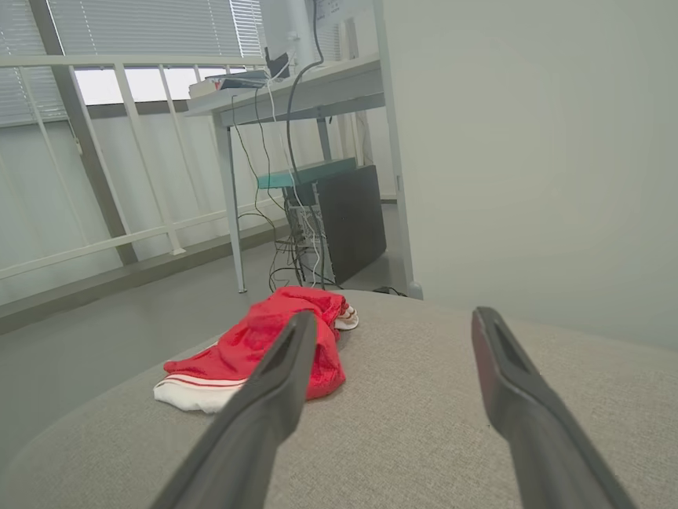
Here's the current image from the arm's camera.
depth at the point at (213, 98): 1.50 metres
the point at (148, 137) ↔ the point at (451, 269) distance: 2.23 metres
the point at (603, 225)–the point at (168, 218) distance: 2.49 metres
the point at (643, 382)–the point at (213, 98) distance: 1.54 metres
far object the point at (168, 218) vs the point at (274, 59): the point at (168, 218)
